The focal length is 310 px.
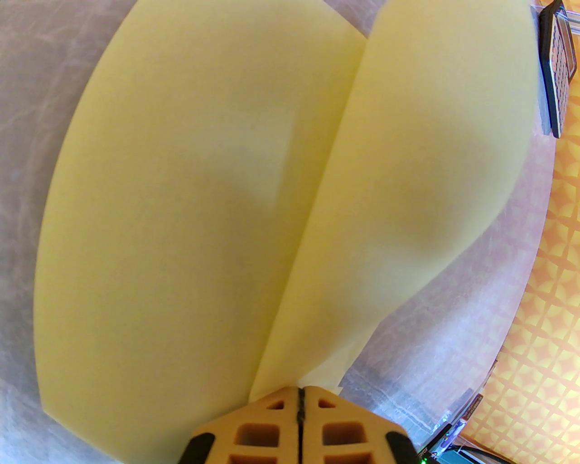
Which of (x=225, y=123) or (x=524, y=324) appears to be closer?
(x=225, y=123)

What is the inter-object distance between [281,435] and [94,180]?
0.068 meters

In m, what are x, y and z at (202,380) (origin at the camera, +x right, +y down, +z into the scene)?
(-0.022, 0.035, 0.069)

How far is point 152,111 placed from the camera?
0.044m

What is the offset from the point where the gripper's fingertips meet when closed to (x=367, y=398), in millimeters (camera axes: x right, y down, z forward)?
(43, 31, 41)

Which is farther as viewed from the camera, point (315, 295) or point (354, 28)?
point (315, 295)

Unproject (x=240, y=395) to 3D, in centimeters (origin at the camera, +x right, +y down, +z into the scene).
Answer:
(-1.4, 4.4, 7.9)

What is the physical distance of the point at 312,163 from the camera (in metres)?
0.067

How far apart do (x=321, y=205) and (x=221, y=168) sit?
0.089 feet

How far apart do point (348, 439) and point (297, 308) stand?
0.041m

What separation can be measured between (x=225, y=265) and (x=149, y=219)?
0.019 m

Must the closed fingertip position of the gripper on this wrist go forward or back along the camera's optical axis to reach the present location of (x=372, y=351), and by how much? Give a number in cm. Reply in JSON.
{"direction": "forward", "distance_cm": 2.1}

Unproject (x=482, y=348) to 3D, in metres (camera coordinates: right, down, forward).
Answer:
(0.226, 0.125, 0.287)

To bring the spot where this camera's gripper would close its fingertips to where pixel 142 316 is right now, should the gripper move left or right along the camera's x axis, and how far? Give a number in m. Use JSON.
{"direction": "left", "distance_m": 0.025}

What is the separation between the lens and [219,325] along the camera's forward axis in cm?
6.7

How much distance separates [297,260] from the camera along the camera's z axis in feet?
0.245

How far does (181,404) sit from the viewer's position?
0.067 meters

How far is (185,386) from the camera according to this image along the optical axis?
0.066 meters

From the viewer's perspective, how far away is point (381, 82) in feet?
0.220

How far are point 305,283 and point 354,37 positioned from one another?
65 mm

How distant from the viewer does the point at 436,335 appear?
0.507 ft

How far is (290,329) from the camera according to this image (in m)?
0.080

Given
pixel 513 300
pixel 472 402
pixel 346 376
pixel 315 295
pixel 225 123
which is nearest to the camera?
pixel 225 123

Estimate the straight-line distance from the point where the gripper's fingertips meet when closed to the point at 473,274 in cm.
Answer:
13.9

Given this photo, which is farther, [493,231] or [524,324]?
[524,324]

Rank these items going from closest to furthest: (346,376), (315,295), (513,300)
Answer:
(315,295), (346,376), (513,300)
